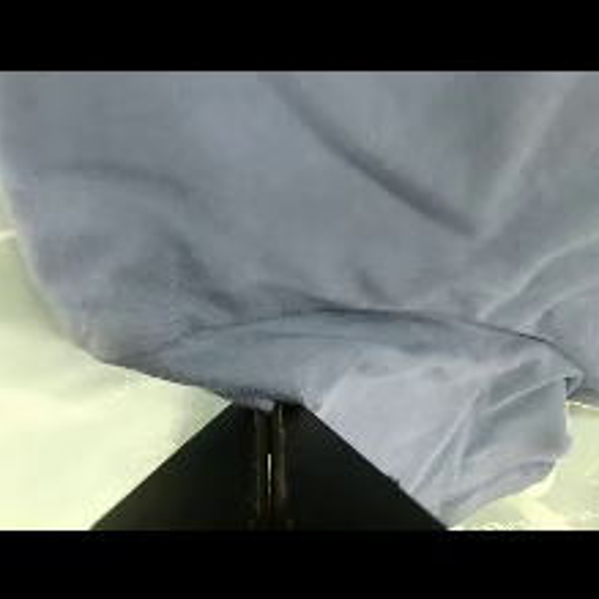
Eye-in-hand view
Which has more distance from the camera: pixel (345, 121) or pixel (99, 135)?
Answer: Pixel (345, 121) is the farther one.
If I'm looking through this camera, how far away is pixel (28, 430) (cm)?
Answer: 15 centimetres.
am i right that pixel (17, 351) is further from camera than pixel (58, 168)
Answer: Yes
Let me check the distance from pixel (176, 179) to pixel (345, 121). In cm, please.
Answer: Looks like 4 centimetres.
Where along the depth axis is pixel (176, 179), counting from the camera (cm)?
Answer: It's roughly 13 centimetres from the lens.
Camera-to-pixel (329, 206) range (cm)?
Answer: About 15 centimetres.
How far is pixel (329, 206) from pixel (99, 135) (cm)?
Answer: About 5 centimetres apart.
